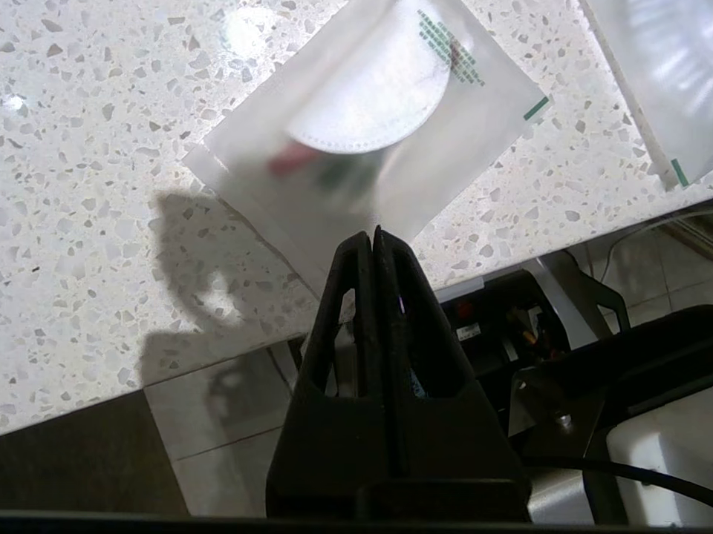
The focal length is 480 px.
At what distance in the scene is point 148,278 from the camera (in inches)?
5.96

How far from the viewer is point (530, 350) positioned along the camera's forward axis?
3.046ft

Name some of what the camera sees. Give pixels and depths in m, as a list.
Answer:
- table (5,222): 0.143 m
- disc packet (368,127): 0.153 m

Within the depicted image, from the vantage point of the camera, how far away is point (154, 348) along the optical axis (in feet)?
0.504

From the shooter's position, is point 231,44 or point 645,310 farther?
point 645,310

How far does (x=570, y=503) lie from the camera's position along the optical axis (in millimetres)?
253

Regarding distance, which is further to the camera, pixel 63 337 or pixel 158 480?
pixel 158 480

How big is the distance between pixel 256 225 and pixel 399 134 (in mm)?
54

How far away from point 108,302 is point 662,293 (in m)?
1.294

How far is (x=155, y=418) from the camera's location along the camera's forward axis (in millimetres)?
995

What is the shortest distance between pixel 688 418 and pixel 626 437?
33 mm

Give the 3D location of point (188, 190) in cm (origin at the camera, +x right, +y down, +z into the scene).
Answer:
(-5.4, -2.4, 15.1)

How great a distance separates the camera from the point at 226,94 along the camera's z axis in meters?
0.150

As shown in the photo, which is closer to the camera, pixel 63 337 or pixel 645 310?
pixel 63 337

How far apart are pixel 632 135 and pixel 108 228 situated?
0.583ft

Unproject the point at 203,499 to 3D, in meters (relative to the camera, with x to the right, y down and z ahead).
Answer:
(-0.340, 0.515, 1.045)

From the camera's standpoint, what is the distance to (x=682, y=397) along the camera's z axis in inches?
11.48

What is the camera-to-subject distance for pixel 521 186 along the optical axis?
167mm
